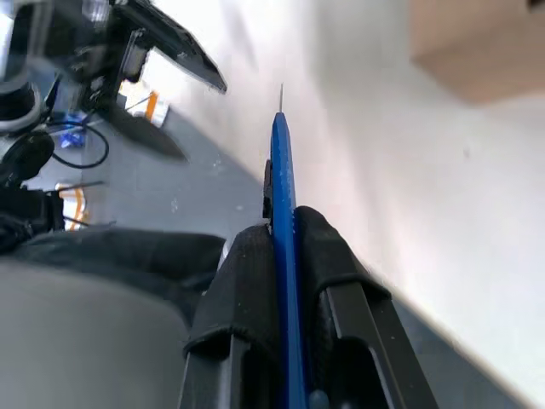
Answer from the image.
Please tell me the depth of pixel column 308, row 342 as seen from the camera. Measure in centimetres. 6.4
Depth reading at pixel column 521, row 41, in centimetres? 12.9
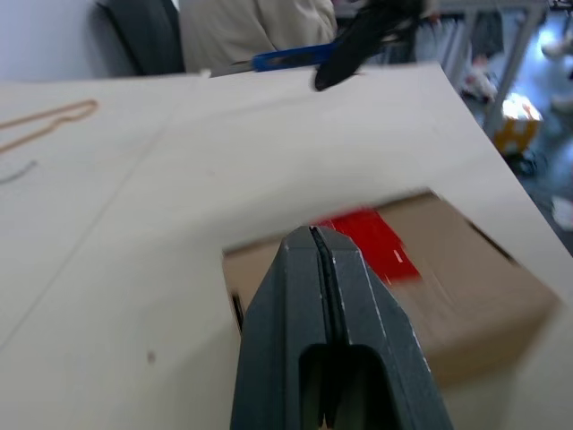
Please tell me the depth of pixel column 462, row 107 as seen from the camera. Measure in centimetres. 47.3
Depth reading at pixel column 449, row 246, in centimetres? 19.1
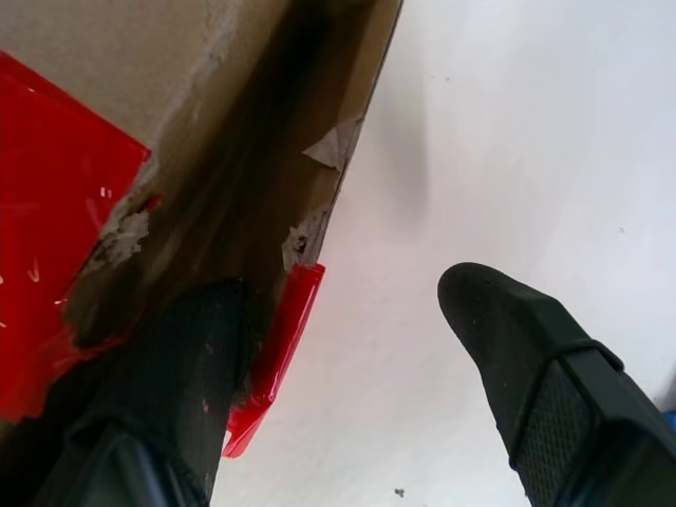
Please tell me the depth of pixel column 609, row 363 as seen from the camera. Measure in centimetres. 6.3
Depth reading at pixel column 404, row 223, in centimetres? 14.5
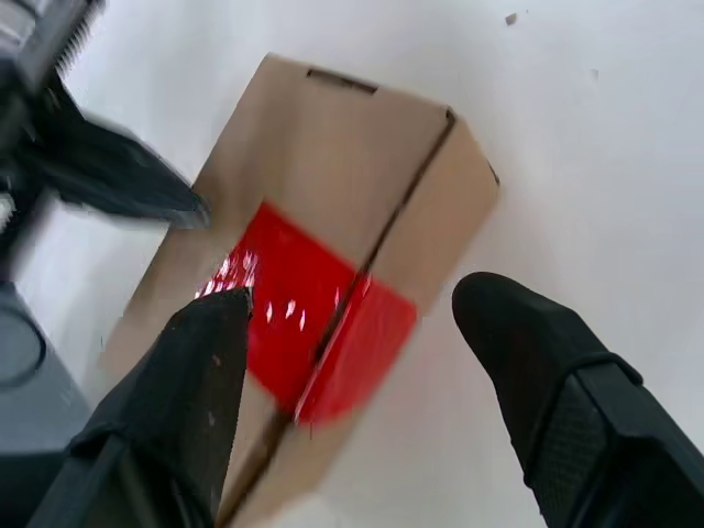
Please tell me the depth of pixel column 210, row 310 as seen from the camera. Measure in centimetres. 7.9
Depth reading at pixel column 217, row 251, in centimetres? 16.1
